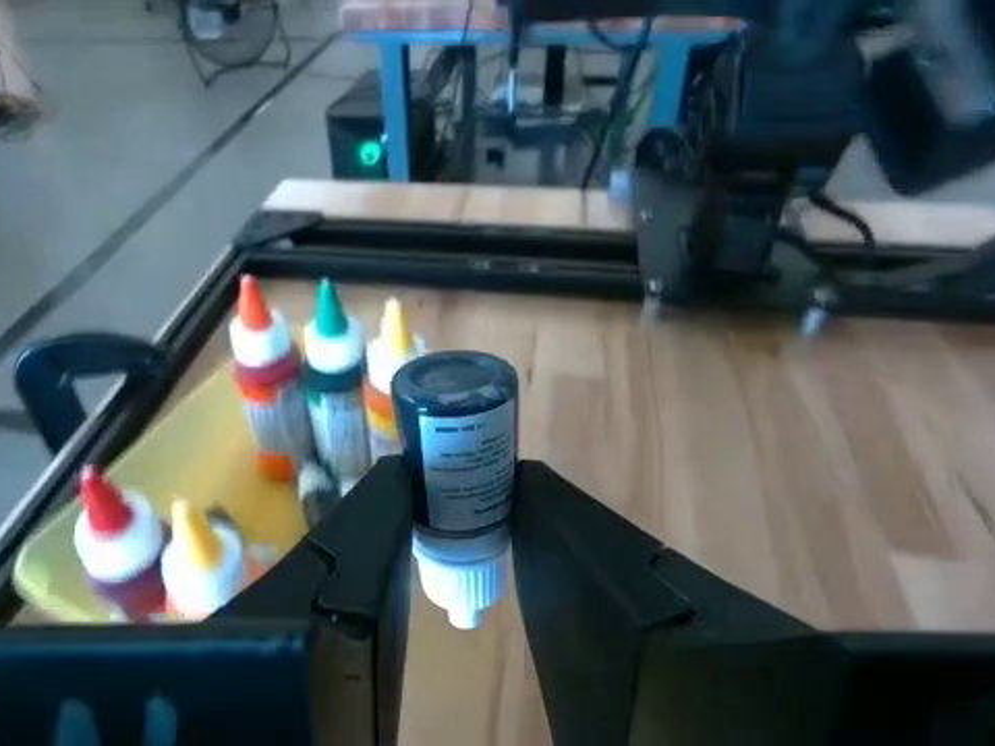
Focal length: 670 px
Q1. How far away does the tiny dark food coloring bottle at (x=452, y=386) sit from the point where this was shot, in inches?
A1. About 3.8in

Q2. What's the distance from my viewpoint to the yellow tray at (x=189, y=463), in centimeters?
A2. About 34.2cm

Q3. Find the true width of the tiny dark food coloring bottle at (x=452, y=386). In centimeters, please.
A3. About 1.7cm

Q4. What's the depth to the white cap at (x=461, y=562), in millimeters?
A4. About 103mm

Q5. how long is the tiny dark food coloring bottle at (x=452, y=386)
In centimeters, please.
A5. About 2.7cm

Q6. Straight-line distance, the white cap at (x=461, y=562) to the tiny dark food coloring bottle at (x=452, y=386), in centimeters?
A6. About 2.8cm

